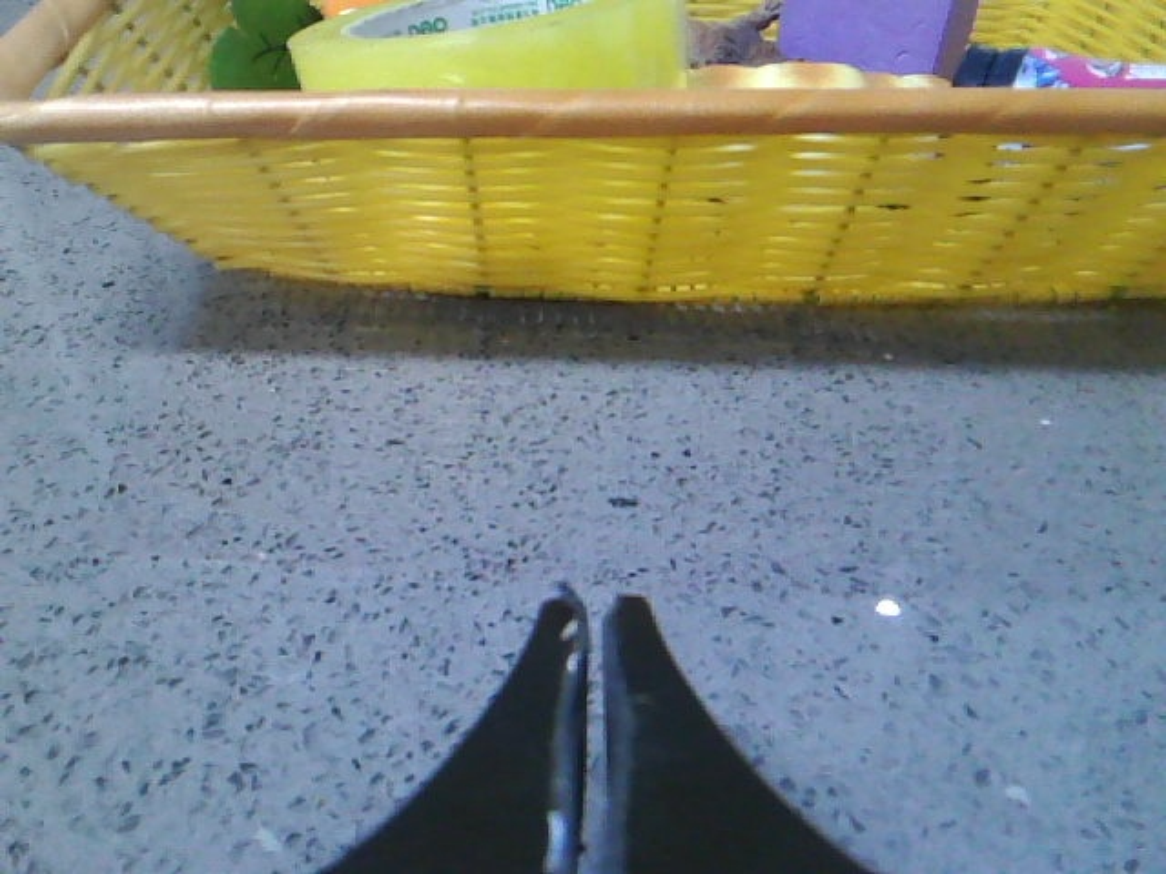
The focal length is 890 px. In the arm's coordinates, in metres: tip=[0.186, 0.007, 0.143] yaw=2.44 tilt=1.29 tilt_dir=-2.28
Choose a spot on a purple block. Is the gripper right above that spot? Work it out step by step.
Purple block: pixel (900, 37)
Going straight down, the gripper lands at: (594, 825)
Gap right in the image ≈ 0.118 m
Gap up in the image ≈ 0.266 m
Image right, in the arm's axes = (cos(yaw), sin(yaw)) = (cos(2.44), sin(2.44)) = (-0.764, 0.645)
Image up, in the arm's axes = (-sin(yaw), cos(yaw)) = (-0.645, -0.764)
Move = gap right · image right + gap up · image up = 0.118 · (-0.764, 0.645) + 0.266 · (-0.645, -0.764) = (-0.262, -0.127) m
Goal = tip + move = (0.186, 0.007) + (-0.262, -0.127) = (-0.076, -0.120) m
Distance to move = √((-0.262)² + (-0.127)²) = 0.291 m
Lined up (within 0.02 m)? 0.291 ≥ 0.02, so no
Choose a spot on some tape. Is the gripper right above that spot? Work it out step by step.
Tape: pixel (430, 44)
Going straight down, the gripper lands at: (594, 825)
Gap right in the image ≈ -0.037 m
Gap up in the image ≈ 0.156 m
Image right, in the arm's axes = (cos(yaw), sin(yaw)) = (cos(2.44), sin(2.44)) = (-0.764, 0.645)
Image up, in the arm's axes = (-sin(yaw), cos(yaw)) = (-0.645, -0.764)
Move = gap right · image right + gap up · image up = -0.037 · (-0.764, 0.645) + 0.156 · (-0.645, -0.764) = (-0.072, -0.143) m
Goal = tip + move = (0.186, 0.007) + (-0.072, -0.143) = (0.114, -0.136) m
Distance to move = √((-0.072)² + (-0.143)²) = 0.160 m
Lined up (within 0.02 m)? 0.160 ≥ 0.02, so no
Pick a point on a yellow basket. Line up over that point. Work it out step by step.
Yellow basket: pixel (966, 192)
Going straight down, the gripper lands at: (594, 825)
Gap right in the image ≈ 0.089 m
Gap up in the image ≈ 0.121 m
Image right, in the arm's axes = (cos(yaw), sin(yaw)) = (cos(2.44), sin(2.44)) = (-0.764, 0.645)
Image up, in the arm's axes = (-sin(yaw), cos(yaw)) = (-0.645, -0.764)
Move = gap right · image right + gap up · image up = 0.089 · (-0.764, 0.645) + 0.121 · (-0.645, -0.764) = (-0.146, -0.035) m
Goal = tip + move = (0.186, 0.007) + (-0.146, -0.035) = (0.040, -0.028) m
Distance to move = √((-0.146)² + (-0.035)²) = 0.150 m
Lined up to begin with (within 0.02 m)? 0.150 ≥ 0.02, so no
